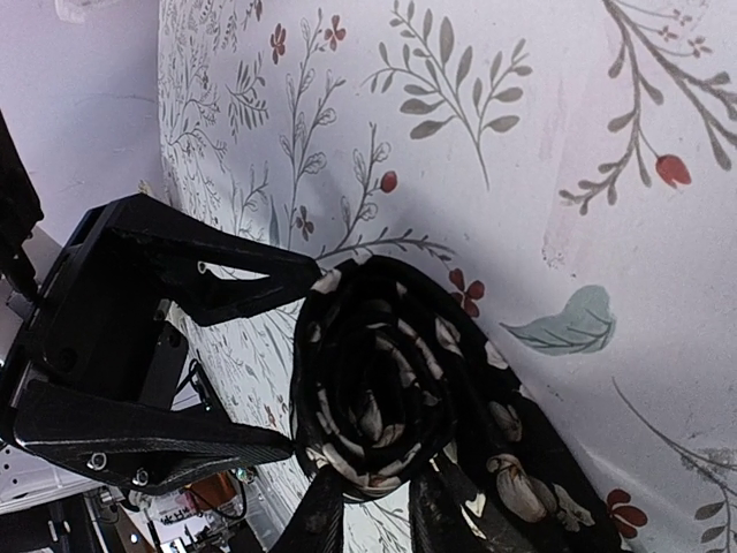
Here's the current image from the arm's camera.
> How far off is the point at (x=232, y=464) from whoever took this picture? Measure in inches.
It's about 4.0 in away.
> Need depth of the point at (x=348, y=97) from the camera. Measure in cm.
11.6 cm or so.
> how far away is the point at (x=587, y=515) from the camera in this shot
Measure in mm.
Depth: 70 mm.
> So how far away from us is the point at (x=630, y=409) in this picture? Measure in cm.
Approximately 6.4 cm.
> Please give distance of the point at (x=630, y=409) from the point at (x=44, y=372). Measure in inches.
Close to 6.5 in.
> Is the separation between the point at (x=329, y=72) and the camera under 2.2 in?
No
